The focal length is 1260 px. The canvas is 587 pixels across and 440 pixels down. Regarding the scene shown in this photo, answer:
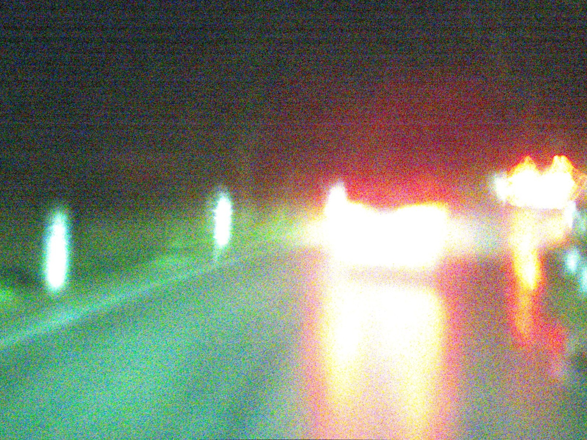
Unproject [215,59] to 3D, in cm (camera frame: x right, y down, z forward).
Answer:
(-233, -480, 3768)

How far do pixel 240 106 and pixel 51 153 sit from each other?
7105 mm

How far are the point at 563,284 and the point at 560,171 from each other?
2524 cm

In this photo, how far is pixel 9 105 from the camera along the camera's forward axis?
4185cm

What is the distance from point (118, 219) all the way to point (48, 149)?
14.5 feet

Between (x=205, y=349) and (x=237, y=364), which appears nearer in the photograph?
(x=237, y=364)

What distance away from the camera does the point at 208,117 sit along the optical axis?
3588 cm

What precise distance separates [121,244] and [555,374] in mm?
21672

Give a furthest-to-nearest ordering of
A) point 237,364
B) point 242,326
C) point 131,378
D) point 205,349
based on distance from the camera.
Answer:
1. point 242,326
2. point 205,349
3. point 237,364
4. point 131,378

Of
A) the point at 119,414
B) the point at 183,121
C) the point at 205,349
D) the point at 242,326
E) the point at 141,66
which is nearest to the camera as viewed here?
the point at 119,414

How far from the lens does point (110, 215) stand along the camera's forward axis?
3123 centimetres

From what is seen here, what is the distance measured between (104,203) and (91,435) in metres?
24.3

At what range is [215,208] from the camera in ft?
119

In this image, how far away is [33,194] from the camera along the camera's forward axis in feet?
106

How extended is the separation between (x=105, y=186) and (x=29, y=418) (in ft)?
78.3

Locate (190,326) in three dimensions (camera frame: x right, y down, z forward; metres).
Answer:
(-1.12, 1.15, 13.65)

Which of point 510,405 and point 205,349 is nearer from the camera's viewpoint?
point 510,405

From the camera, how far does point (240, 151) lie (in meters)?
42.0

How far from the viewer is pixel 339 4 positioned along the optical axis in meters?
38.1

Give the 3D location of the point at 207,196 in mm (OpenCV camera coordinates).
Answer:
(-2463, -665, 35886)

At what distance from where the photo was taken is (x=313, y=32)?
1516 inches

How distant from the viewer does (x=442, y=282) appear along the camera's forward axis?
63.3 ft

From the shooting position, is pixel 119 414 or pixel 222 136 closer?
pixel 119 414
